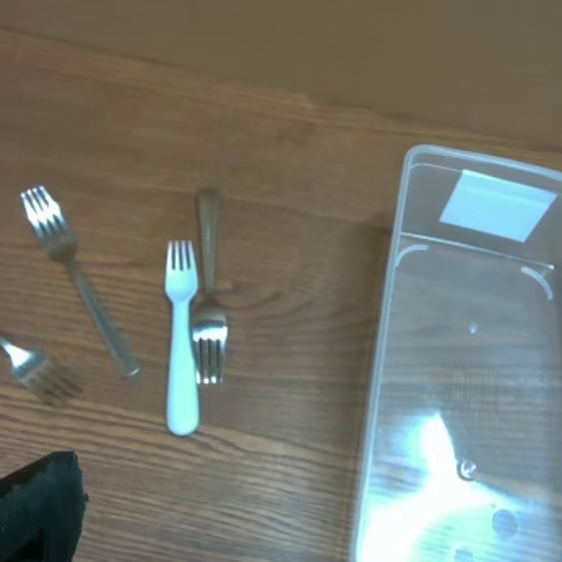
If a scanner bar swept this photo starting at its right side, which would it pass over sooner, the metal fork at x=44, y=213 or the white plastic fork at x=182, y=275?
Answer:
the white plastic fork
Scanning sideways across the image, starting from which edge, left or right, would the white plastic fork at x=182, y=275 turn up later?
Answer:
right
